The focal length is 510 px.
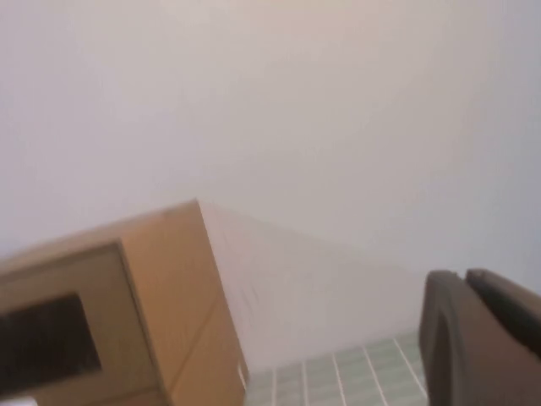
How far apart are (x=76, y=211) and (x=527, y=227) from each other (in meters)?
0.67

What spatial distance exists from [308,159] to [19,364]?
0.45 metres

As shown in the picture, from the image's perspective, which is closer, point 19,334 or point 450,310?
point 450,310

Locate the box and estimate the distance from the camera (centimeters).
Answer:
(161, 278), 53.4 centimeters

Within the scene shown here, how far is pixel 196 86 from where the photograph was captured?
74.5 cm

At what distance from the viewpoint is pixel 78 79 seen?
76.0 centimetres

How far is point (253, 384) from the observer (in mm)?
747

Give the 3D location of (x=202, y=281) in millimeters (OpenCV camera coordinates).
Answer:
(-82, 97, 679)

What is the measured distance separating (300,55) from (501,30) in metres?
0.28

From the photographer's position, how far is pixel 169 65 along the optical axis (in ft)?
2.44

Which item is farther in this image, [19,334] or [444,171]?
[444,171]

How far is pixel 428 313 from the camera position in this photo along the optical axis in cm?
10.7

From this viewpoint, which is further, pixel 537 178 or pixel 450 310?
pixel 537 178

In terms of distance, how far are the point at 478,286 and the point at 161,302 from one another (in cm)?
44.7

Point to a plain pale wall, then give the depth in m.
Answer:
[295, 101], 0.735 m

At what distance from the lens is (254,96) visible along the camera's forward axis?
2.425 feet

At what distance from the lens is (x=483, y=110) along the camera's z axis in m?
0.72

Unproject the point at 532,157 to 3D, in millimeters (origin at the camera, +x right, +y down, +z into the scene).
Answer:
(378, -72, 724)

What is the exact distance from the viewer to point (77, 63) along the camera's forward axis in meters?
0.76
